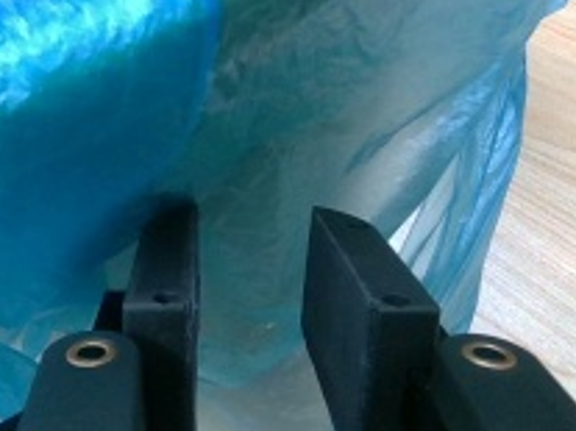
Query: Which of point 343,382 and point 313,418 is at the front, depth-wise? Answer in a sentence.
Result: Looking at point 343,382 and point 313,418, what sits nearer the lens is point 343,382.
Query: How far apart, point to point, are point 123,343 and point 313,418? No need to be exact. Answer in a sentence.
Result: The distance of point 123,343 from point 313,418 is about 17 cm.
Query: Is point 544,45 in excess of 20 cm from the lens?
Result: yep
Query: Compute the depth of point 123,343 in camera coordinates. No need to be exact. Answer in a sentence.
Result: Point 123,343 sits 7 cm from the camera.
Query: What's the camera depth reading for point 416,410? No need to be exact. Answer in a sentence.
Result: Point 416,410 appears at a camera distance of 8 cm.
